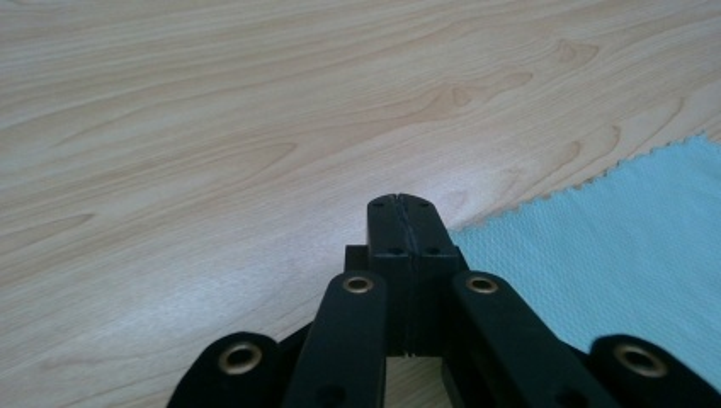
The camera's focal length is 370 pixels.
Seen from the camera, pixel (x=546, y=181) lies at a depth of 0.20 m.
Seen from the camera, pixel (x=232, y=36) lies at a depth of 0.23 m.
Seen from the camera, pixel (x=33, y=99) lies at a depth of 0.19 m.
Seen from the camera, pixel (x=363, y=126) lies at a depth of 0.21 m.
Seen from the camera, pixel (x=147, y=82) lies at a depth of 0.21 m.
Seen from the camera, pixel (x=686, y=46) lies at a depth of 0.27 m.
